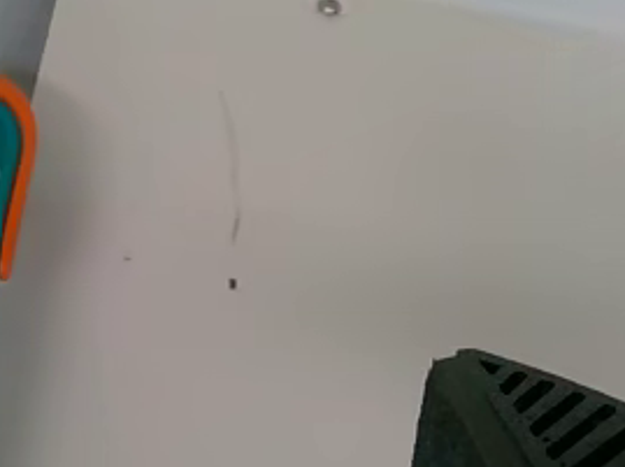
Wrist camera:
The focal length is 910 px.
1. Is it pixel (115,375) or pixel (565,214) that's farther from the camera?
pixel (565,214)
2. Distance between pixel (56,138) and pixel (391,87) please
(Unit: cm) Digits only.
20.9
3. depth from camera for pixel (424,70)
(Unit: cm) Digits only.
59.5
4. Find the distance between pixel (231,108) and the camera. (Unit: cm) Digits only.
54.8
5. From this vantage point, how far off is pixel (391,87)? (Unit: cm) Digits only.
58.3
